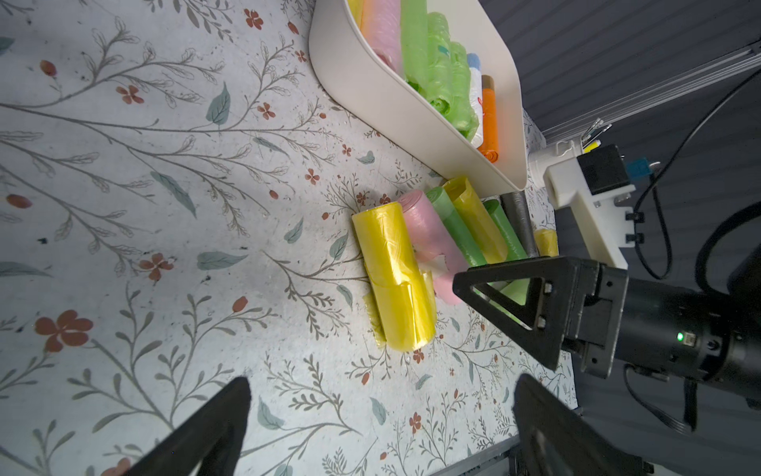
With image rows numbered from the top starting at zero, is the row number of the green roll at 440,62 larger than that of the yellow roll at 402,286?
No.
Camera's-eye view: which sideways move, right or left, would risk hitting the pink roll at 432,240?
Right.
Trimming the image upward from its lower edge, which of the green roll at 440,62 or the yellow roll at 402,286 is the last to be trimmed off?
The green roll.
